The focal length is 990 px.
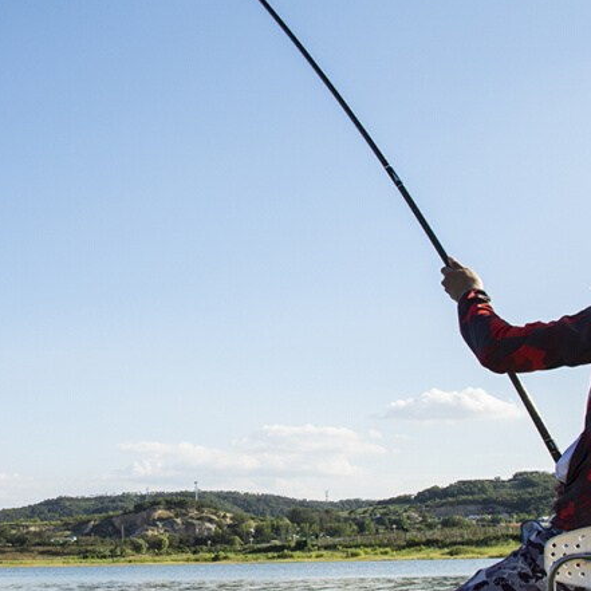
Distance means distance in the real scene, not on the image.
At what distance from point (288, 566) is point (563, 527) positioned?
56.8 metres

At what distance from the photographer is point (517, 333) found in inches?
130

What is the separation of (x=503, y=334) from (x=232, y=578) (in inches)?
1557

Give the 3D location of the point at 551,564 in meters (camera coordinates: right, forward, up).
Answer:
(0.80, 3.10, -0.84)

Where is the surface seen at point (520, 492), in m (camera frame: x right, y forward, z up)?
(5.04, 22.28, -4.42)

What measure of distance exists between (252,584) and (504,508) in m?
8.97

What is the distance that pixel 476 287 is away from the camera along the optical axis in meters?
3.71

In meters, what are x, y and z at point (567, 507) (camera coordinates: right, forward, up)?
(0.90, 3.28, -0.70)

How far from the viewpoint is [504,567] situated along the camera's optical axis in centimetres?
338

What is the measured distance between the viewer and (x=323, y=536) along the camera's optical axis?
76.3 meters

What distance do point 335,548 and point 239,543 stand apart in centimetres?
850

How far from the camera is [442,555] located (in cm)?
6199

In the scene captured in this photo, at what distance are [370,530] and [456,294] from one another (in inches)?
2788

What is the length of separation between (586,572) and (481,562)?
52635 millimetres

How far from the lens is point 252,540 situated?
79.5 metres

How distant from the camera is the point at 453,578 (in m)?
32.4

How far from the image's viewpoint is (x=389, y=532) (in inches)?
2756

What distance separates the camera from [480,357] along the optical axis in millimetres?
3376
